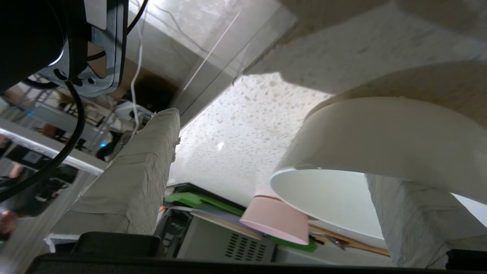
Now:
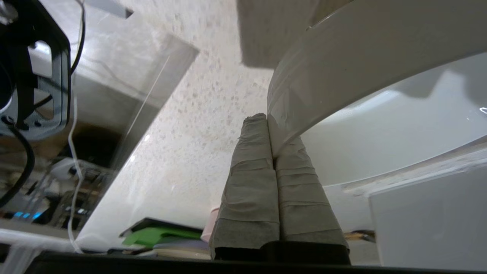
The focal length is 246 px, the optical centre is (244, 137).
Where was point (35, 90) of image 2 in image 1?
[89, 43]
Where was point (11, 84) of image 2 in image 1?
[63, 35]
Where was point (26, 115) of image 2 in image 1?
[79, 70]
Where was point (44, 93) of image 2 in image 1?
[98, 48]
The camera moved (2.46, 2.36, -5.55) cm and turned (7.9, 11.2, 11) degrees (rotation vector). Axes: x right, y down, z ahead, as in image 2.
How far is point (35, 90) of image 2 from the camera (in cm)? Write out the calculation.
In image 1: (89, 43)
Lens distortion: small
With the camera's turn undone = (89, 43) rotated by (-7.9, -11.2, -11) degrees = (5, 107)
Parallax in x = 5 - 35 = -30 px
Pixels from centre = 5 - 244 = -239 px
Depth = (focal length * move right - pixels from centre * move ahead) / parallax = (246 * 2.46 - (-239) * (-5.55)) / (-30) = (605.16 - 1326.45) / (-30) = -721.29 / (-30) = 24.0 cm
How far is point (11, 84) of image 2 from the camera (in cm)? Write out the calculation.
In image 1: (63, 35)
Lens distortion: small
With the camera's turn undone = (63, 35) rotated by (-7.9, -11.2, -11) degrees = (-31, 103)
Parallax in x = -31 - 11 = -42 px
Pixels from centre = -31 - 244 = -275 px
Depth = (focal length * move right - pixels from centre * move ahead) / parallax = (246 * 2.46 - (-275) * (-5.55)) / (-42) = (605.16 - 1526.25) / (-42) = -921.09 / (-42) = 21.9 cm
